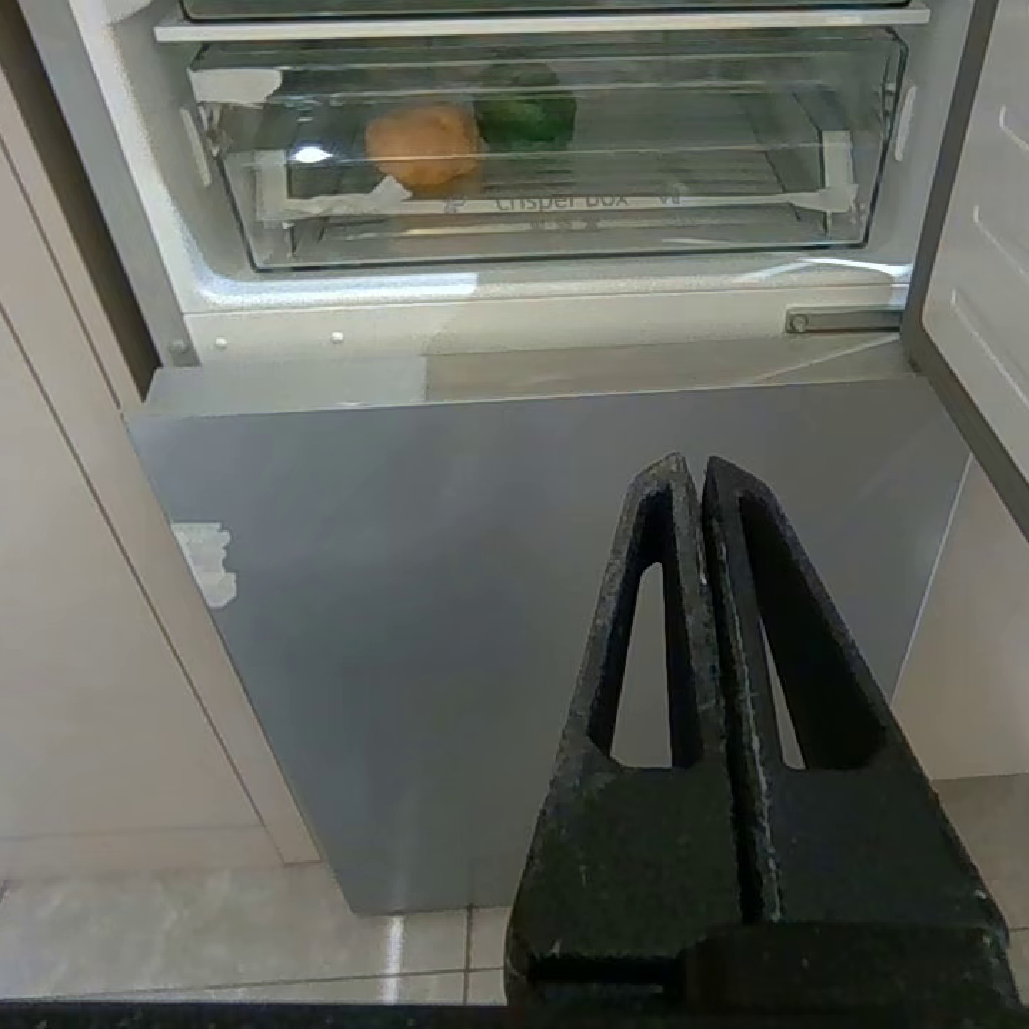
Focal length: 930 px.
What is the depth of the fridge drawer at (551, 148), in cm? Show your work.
Real size ≈ 46.2 cm
Edges: (215, 158), (890, 138)
Size in pixels = sqrt((890 - 215)^2 + (158 - 138)^2) = 675 px
Depth = focal length * real size / size in pixels = 930 * 46.2 / 675 = 63.7 cm
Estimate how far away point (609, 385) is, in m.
0.655
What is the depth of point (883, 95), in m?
0.634
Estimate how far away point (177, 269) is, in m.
0.636
